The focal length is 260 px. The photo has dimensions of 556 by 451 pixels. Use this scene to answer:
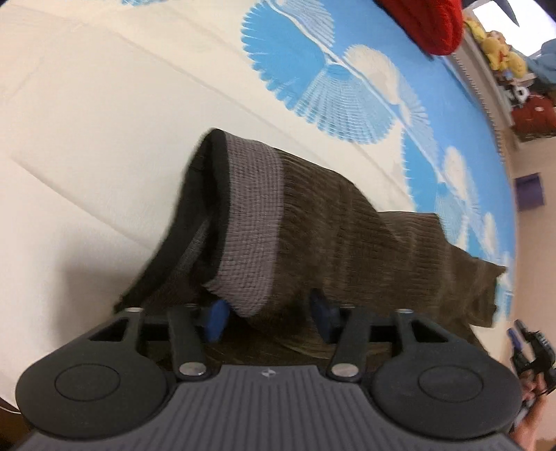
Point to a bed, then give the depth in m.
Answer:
(104, 139), 0.155 m

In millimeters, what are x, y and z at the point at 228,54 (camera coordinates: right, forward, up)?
(-45, 216, 183)

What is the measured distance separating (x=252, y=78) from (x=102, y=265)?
0.217 metres

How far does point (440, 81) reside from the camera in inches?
21.67

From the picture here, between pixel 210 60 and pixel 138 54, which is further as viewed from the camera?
pixel 210 60

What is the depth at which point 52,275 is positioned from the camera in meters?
0.129

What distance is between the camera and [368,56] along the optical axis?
13.88 inches

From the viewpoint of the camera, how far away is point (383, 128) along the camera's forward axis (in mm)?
337

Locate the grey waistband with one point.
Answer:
(250, 222)

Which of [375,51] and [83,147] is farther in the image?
[375,51]

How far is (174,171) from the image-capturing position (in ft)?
0.600

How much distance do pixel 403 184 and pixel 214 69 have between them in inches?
11.66

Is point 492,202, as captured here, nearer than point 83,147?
No

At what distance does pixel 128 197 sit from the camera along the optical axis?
0.536ft

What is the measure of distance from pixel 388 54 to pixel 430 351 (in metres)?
0.555

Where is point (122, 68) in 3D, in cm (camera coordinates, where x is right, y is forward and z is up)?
(-12.9, 16.2, 14.2)

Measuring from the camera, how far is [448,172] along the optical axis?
0.453 meters

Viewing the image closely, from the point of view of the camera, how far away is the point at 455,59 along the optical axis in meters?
0.744

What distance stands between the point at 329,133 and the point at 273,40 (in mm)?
136
